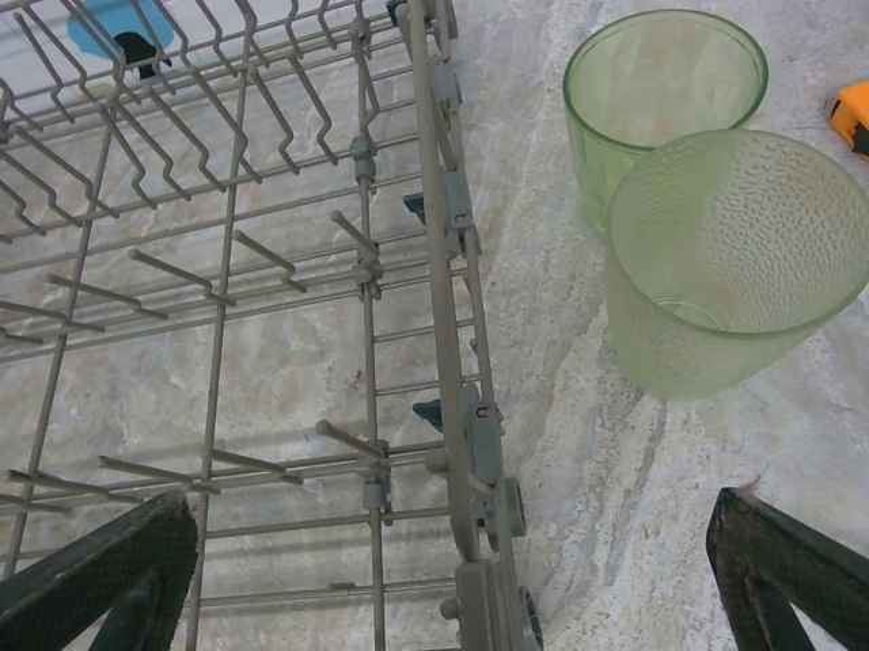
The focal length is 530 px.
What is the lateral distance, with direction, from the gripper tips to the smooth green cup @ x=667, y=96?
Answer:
right 11.5 cm
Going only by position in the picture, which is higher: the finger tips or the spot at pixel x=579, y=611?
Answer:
the finger tips
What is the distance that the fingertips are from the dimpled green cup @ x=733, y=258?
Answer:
about 18.3 cm
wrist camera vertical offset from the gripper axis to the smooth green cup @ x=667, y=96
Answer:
up 6.0 cm
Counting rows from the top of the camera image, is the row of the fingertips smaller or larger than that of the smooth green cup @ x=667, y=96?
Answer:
larger
